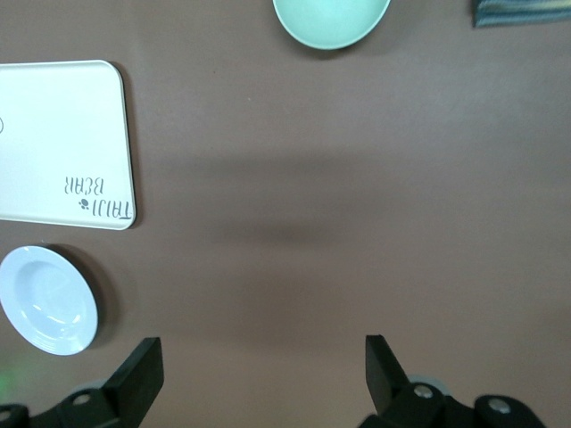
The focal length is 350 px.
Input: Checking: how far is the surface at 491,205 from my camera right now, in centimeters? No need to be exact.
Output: Approx. 44cm.
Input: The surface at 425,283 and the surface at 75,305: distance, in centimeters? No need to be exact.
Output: Approx. 61cm.
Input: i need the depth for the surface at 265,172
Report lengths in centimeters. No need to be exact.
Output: Approx. 50cm.
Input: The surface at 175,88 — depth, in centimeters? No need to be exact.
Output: Approx. 51cm.
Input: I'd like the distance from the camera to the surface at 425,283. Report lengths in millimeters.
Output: Approx. 481mm.
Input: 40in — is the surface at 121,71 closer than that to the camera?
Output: Yes.
